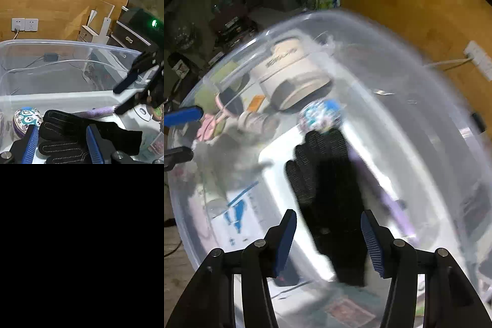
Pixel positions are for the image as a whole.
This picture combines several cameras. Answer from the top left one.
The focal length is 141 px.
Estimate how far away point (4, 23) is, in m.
0.76
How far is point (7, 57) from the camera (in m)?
0.24
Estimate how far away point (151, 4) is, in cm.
44.4
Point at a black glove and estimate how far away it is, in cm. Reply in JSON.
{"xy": [62, 137], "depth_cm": 28.9}
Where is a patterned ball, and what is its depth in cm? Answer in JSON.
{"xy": [27, 119], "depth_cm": 28.1}
